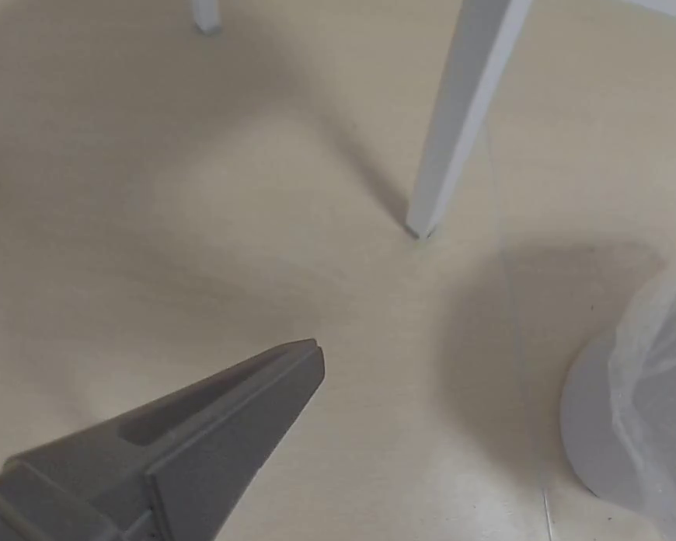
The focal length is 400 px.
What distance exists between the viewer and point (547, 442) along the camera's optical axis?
0.327m

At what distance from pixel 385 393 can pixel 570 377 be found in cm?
16.9

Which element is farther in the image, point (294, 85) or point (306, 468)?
point (294, 85)

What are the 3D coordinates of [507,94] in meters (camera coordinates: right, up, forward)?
(0.206, 0.219, 0.445)

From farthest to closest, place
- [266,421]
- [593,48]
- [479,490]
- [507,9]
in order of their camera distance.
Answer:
[593,48] → [479,490] → [507,9] → [266,421]

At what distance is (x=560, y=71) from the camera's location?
1.501 feet

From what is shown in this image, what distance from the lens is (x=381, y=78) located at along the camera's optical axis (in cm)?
44.8

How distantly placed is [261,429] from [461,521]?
0.306m

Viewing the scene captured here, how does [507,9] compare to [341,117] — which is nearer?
[507,9]

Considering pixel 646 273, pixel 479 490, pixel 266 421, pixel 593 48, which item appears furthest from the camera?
pixel 593 48

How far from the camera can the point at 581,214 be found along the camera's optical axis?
39.1 centimetres

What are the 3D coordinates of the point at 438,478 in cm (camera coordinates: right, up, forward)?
(7.0, -17.4, 32.6)

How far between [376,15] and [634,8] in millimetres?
541

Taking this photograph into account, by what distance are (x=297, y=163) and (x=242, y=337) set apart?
0.566 ft

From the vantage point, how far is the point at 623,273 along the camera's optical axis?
1.206 feet

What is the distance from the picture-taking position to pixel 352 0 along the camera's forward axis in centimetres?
49.0

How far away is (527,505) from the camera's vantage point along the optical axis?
1.027 feet

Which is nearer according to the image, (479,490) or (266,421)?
(266,421)

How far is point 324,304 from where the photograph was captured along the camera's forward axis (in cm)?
37.2

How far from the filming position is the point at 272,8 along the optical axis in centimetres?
48.2

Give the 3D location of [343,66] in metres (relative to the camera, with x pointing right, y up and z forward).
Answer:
(-0.006, 0.237, 0.452)

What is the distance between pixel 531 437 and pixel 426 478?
0.316 feet

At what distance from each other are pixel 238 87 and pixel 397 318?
0.995 feet
